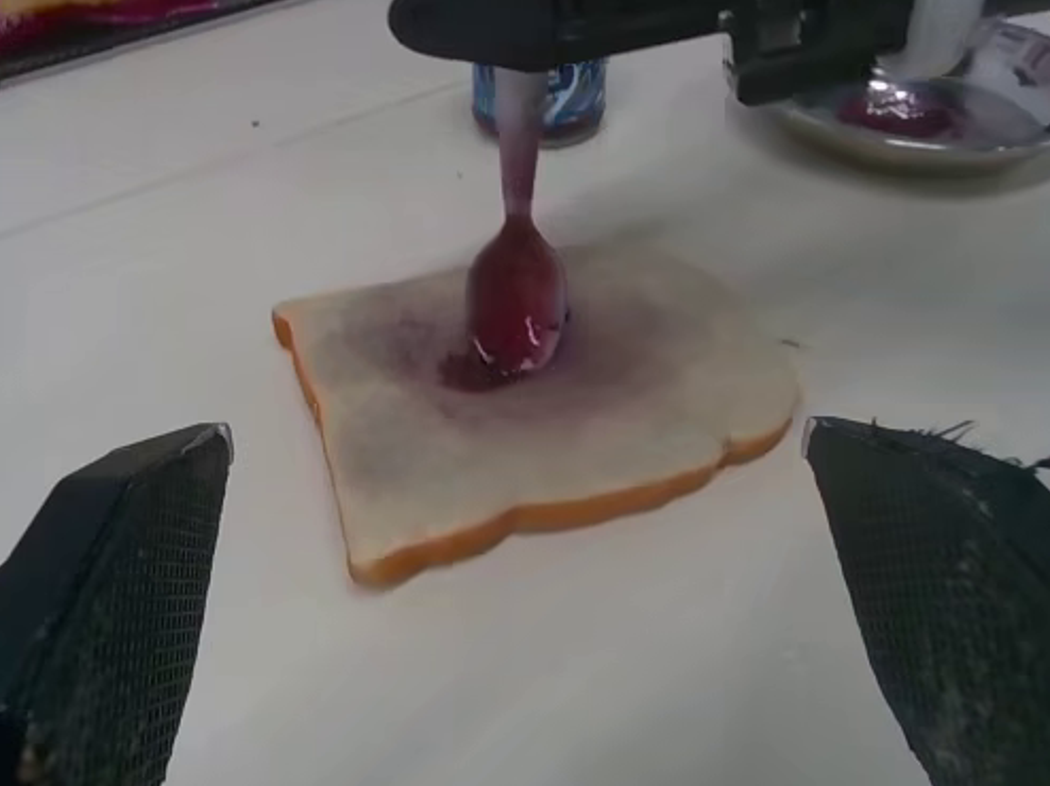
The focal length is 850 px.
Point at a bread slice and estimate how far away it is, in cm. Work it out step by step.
Pixel: (538, 391)
Edge pixels: (324, 448), (754, 320)
Apparent size = √((754 − 324)² + (448 − 320)²) = 449 px
Actual size ≈ 12.7 cm
Depth = focal length × actual size ÷ apparent size = 850 × 12.7 ÷ 449 = 24.0 cm
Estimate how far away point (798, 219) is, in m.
0.303
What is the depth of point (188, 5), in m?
0.489
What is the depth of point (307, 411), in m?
0.246
